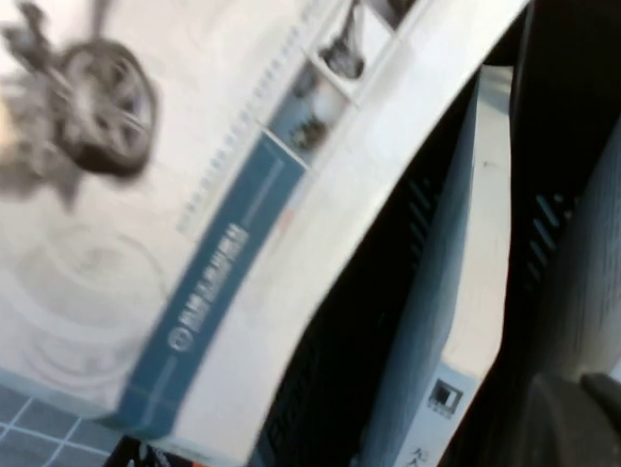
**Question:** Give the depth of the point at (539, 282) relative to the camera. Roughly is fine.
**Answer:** 0.41 meters

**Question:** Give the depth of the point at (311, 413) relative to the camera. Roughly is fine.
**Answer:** 0.36 meters

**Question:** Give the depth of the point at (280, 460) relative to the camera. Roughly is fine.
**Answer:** 0.34 meters

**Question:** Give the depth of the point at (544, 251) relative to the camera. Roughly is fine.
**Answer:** 0.41 meters

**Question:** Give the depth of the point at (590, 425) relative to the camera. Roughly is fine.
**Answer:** 0.09 meters

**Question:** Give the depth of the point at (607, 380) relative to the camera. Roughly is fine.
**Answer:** 0.11 meters

